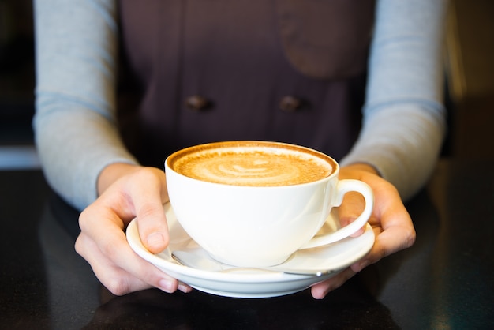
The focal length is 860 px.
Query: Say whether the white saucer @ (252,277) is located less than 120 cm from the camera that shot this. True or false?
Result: True
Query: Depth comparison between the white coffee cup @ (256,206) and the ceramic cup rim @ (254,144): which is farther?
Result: The ceramic cup rim
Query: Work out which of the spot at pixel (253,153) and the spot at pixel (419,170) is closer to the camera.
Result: The spot at pixel (253,153)
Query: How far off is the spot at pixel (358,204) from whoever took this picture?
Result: 62.7 cm
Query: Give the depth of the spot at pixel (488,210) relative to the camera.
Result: 74.7 cm
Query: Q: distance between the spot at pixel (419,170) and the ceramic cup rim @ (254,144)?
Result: 23.5 cm
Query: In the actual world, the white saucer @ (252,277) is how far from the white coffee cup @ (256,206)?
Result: 4.3 cm
